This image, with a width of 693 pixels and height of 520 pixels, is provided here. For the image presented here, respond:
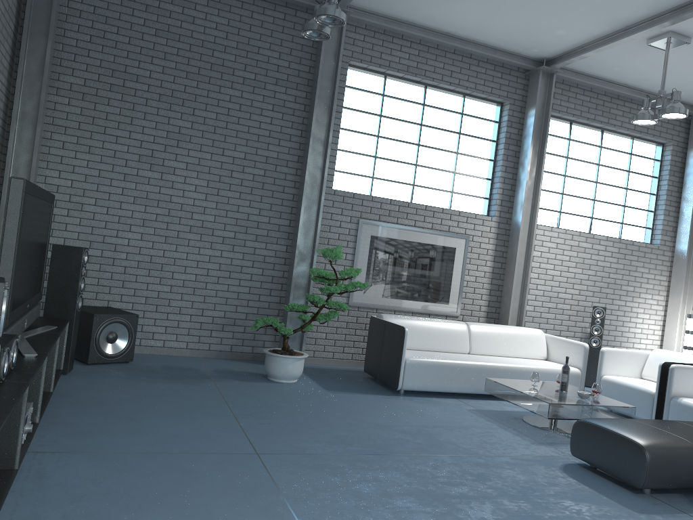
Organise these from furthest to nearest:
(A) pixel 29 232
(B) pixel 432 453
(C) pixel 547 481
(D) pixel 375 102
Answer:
(D) pixel 375 102 > (B) pixel 432 453 > (C) pixel 547 481 > (A) pixel 29 232

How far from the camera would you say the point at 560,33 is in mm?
6614

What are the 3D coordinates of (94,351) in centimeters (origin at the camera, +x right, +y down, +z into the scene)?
(-225, 82, 535)

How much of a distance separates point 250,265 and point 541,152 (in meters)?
3.89

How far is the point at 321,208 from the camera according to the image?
256 inches

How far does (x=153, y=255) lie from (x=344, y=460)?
3.45 m

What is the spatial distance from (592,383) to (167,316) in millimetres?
5303

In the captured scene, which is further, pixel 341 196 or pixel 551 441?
pixel 341 196

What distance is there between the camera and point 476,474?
3728 mm

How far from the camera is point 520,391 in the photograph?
511cm

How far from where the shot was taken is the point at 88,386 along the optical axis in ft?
15.2

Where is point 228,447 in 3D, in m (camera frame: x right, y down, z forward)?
(-0.71, 1.14, 3.63)

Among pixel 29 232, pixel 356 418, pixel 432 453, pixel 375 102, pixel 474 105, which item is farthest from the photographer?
pixel 474 105

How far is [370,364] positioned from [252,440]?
2651mm

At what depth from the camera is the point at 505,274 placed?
757 cm

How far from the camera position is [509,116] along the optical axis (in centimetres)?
762

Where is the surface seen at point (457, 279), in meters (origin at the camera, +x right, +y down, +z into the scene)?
(1.37, 0.24, 7.44)

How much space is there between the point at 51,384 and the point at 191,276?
250cm

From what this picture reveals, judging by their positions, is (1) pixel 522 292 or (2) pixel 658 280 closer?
(1) pixel 522 292

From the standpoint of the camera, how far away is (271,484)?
3.15 metres

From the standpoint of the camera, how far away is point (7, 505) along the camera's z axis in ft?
8.35

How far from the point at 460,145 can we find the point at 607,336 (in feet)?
11.1

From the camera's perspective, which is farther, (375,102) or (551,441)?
(375,102)
